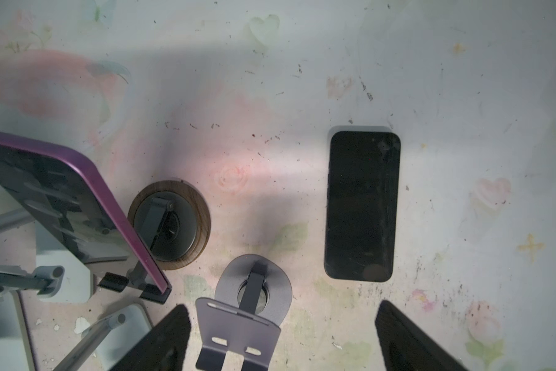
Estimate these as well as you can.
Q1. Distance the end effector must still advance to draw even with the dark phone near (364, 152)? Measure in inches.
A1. About 6.1 inches.

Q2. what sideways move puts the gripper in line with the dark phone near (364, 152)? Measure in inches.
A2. Right: 3.6 inches.

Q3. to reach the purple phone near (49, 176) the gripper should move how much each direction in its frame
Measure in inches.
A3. Left: 4.7 inches; up: 1.8 inches; forward: 1.4 inches.

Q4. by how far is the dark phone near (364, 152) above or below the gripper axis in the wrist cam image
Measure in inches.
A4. Up: 1.0 inches.

